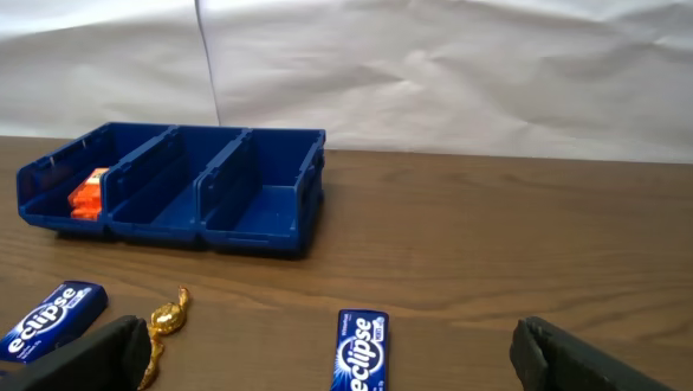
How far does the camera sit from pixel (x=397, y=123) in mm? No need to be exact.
596
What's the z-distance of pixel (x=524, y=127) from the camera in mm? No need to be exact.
583
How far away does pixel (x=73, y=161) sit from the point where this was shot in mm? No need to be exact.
442
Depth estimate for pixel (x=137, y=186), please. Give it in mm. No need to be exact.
414
